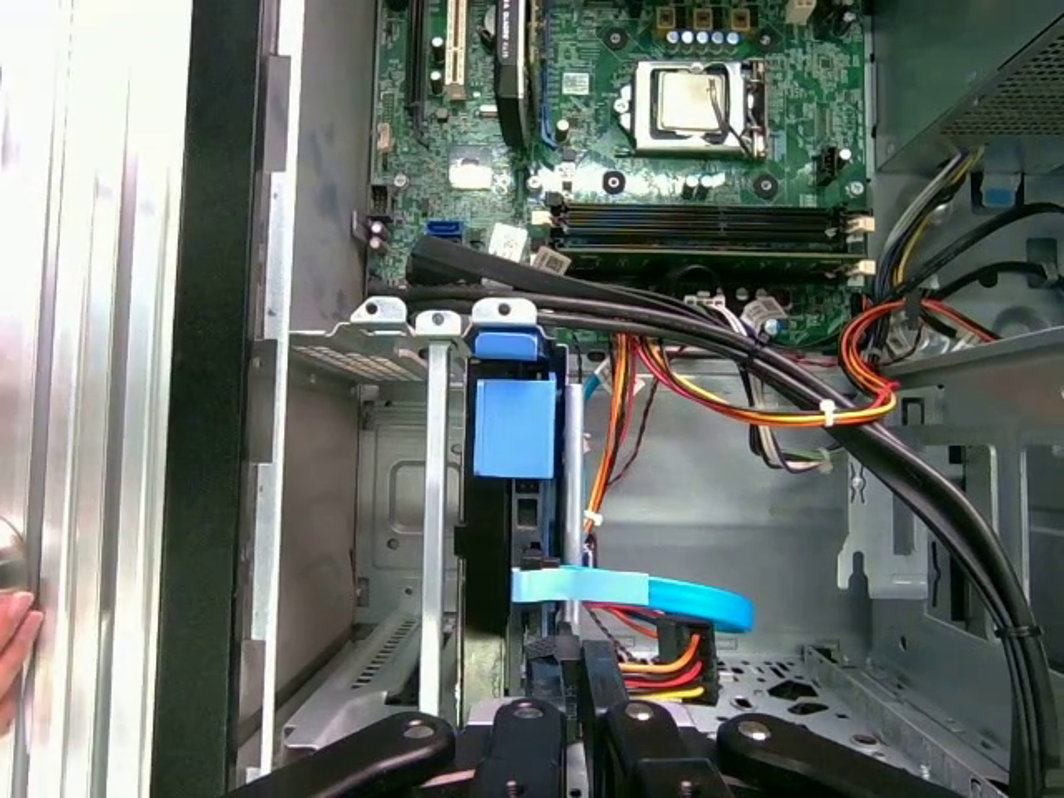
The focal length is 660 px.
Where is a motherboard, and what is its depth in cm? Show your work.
Location: (659, 145)
Endpoints: (373, 172), (866, 172)
Size in pixels = 866 - 373 = 493 px
Real size ≈ 24.4 cm
Distance = focal length * real size / size in pixels = 660 * 24.4 / 493 = 32.7 cm
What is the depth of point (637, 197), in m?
0.322
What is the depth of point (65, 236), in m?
0.344
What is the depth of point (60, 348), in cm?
34.1
